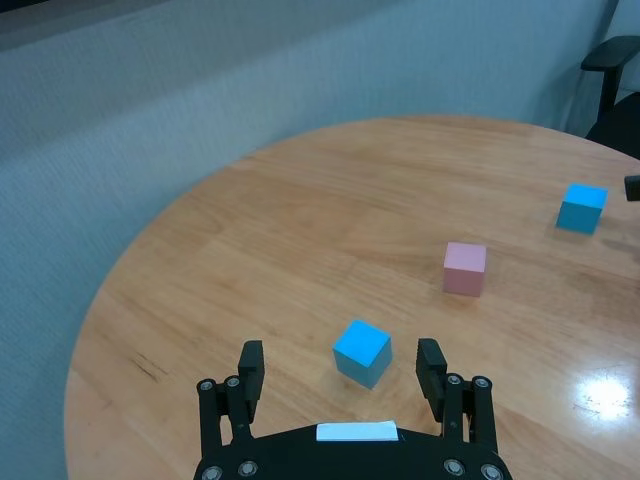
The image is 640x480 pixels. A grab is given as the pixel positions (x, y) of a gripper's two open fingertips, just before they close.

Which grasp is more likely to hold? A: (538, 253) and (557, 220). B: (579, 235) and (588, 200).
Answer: B

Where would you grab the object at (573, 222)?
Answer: [[548, 209], [612, 223]]

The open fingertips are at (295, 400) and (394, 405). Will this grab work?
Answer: No

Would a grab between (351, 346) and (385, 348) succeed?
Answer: No

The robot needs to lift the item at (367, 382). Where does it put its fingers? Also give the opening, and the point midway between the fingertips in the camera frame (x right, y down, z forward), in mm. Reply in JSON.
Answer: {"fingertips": [[332, 396], [395, 328]], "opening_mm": 72, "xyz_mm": [37, 85, 286]}

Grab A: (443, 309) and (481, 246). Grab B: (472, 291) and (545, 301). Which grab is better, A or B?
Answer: A

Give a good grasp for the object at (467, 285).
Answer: [[431, 272], [497, 280]]

